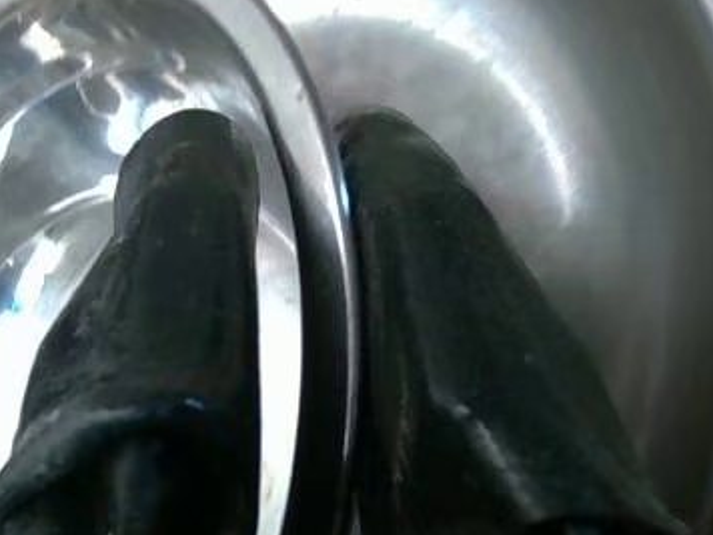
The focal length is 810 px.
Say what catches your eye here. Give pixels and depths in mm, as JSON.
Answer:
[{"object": "plate", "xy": [571, 29], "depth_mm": 122}, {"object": "bowl", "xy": [9, 149], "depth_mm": 157}]

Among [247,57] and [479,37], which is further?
[479,37]

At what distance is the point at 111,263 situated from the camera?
0.066 metres

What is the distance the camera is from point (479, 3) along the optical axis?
0.135m

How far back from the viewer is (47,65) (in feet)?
0.473

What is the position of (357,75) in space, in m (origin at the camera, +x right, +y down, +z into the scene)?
(0.000, -0.036, 0.153)

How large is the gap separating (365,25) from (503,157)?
0.042 metres

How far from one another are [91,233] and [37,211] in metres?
0.016

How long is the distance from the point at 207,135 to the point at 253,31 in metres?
0.016

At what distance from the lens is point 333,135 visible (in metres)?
0.082

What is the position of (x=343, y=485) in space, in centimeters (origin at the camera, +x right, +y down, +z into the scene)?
(-0.1, 1.9, 7.1)

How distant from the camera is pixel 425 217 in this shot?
0.071m

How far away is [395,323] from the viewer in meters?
0.064

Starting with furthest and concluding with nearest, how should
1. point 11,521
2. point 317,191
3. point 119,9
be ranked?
point 119,9 → point 317,191 → point 11,521

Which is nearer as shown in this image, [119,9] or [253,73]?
[253,73]

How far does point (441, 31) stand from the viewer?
0.465 feet

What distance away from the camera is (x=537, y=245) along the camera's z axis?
0.402ft
